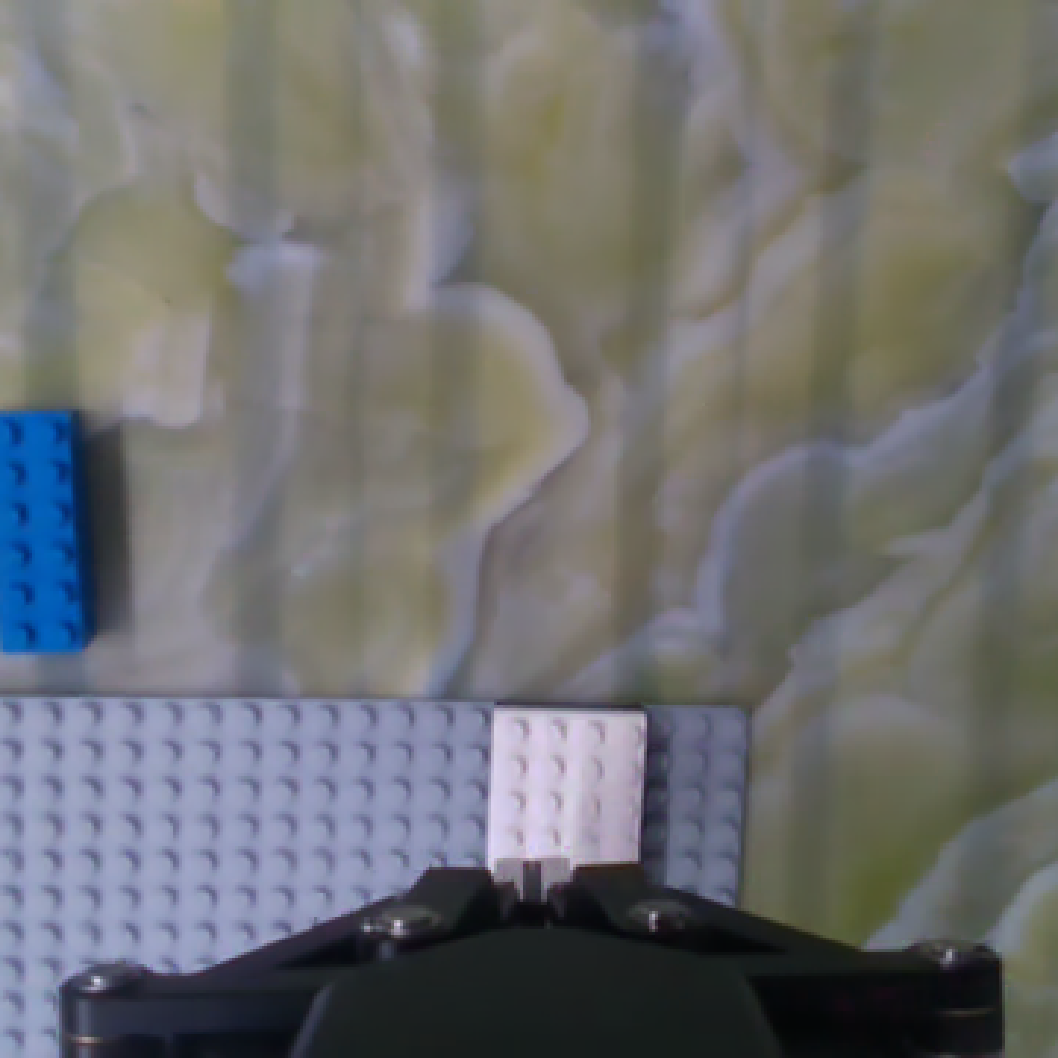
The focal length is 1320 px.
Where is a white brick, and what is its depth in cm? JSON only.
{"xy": [568, 786], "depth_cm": 27.9}
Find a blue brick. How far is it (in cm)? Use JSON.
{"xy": [39, 530], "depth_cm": 25.9}
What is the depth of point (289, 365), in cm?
26.8
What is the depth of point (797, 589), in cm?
28.5
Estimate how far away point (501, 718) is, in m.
0.276
